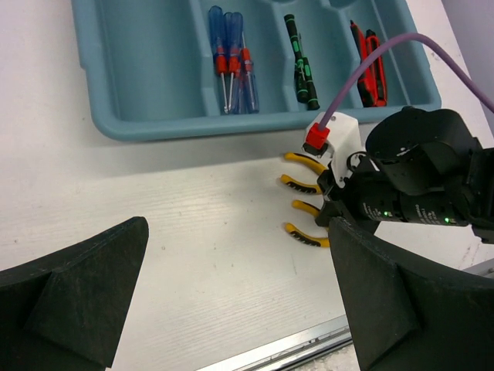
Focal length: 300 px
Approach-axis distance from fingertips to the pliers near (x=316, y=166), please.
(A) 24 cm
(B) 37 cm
(A)
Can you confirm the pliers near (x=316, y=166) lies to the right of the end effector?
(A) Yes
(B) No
(A)
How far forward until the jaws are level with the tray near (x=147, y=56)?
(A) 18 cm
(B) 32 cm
(B)
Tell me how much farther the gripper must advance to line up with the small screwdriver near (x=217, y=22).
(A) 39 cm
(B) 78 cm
(A)
